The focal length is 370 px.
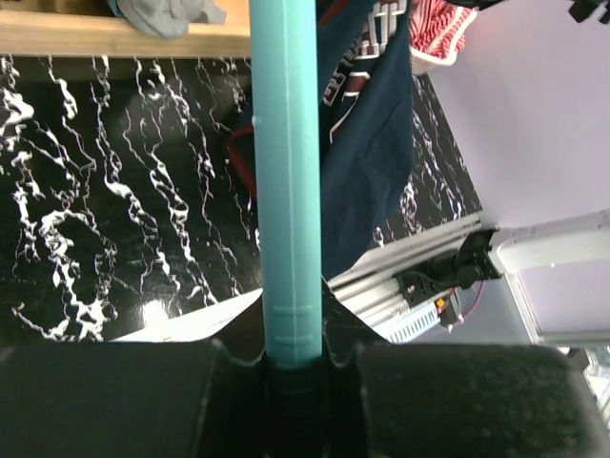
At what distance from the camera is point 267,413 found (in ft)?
0.25

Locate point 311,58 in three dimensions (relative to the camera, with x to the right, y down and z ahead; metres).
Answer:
(0.001, -0.029, 0.061)

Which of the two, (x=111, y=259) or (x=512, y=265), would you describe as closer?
(x=111, y=259)

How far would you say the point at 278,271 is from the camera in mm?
68

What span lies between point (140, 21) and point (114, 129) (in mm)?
137

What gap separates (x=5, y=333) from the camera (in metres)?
0.36

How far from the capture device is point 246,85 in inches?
24.22

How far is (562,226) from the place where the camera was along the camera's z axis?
52.5cm

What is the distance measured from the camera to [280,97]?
0.06 metres

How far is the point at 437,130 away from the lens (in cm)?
89.5

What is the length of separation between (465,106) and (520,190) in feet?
0.80

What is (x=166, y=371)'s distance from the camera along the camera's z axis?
0.03 metres

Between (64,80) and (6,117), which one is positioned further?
(64,80)

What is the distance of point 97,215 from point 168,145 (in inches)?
5.35

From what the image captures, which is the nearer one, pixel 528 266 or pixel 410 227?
pixel 528 266

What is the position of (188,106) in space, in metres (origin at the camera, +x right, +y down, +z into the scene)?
(-0.174, -0.186, 0.546)

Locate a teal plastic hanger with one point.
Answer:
[287, 172]

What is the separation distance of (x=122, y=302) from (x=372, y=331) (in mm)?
413
